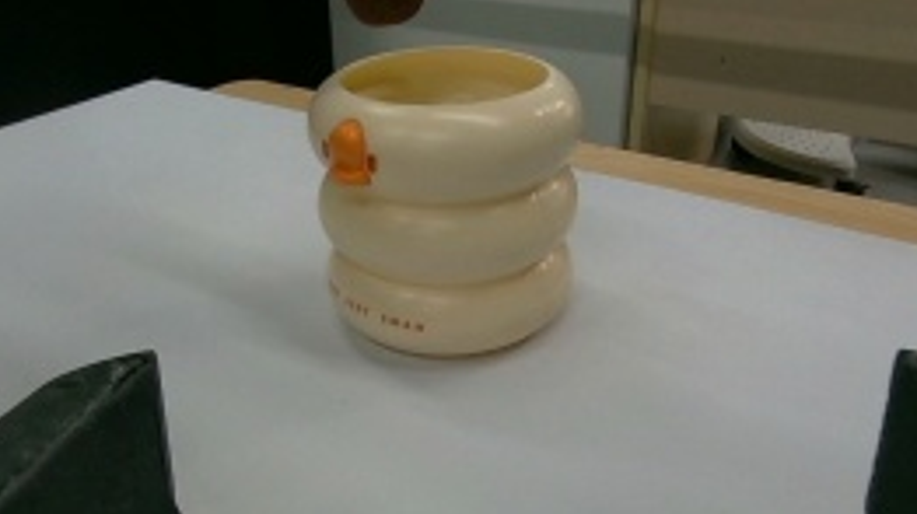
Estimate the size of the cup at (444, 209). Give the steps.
Actual span ≈ 12.6 cm
Endpoints: (444, 47), (444, 354)
Apparent span = 354 − 47 = 307 px
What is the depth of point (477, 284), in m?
0.28
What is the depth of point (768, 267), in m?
0.36
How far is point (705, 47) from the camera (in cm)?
138.3
